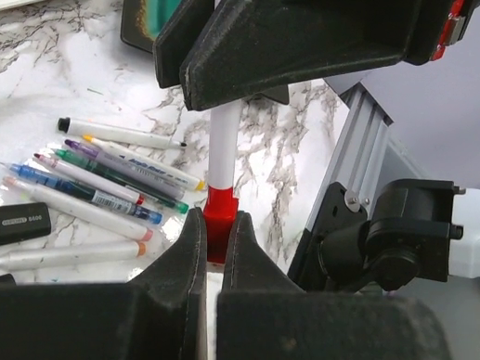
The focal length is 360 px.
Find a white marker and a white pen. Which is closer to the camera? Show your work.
White marker: at (44, 258), depth ≈ 24.1 cm
White pen: at (105, 219), depth ≈ 27.5 cm
Comparison: 24.1 < 27.5
Closer: white marker
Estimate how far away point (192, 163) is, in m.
0.352
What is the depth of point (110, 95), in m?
0.323
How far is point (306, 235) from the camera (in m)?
0.413
